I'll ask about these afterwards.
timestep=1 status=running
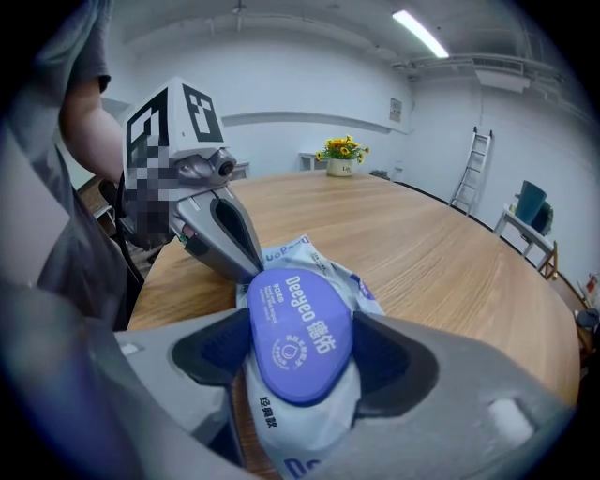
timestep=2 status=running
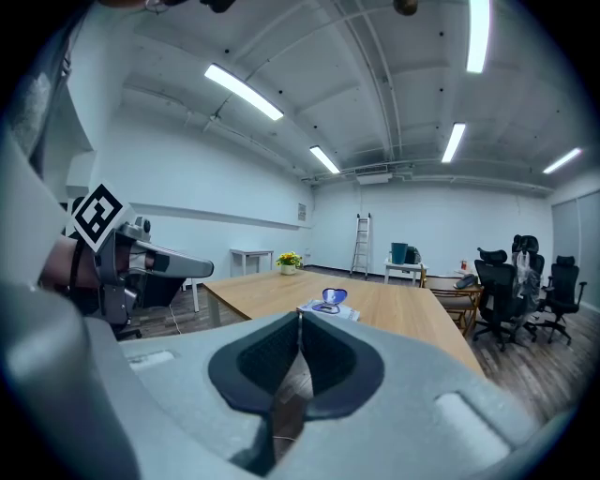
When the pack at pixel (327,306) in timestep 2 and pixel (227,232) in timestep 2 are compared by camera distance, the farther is pixel (227,232) in timestep 2.
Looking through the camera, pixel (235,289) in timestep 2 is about 69.9cm away.
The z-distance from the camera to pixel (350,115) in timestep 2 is 211.7cm.
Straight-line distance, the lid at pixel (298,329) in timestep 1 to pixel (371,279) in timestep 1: 10.5cm.
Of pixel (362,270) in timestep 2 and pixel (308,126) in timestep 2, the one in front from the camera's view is pixel (308,126) in timestep 2.
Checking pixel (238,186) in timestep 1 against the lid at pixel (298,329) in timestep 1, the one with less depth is the lid at pixel (298,329) in timestep 1.
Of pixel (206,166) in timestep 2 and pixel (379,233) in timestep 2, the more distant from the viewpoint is pixel (379,233) in timestep 2.
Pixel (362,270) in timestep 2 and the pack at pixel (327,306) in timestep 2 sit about 400.7cm from each other.
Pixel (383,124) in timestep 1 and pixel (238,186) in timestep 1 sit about 360.9cm from each other.
